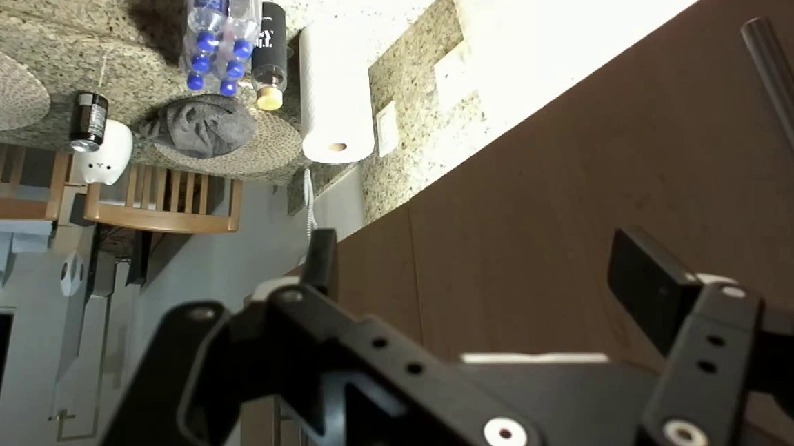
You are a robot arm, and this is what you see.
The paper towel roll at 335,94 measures 15.5 cm across.
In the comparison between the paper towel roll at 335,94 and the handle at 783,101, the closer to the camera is the handle.
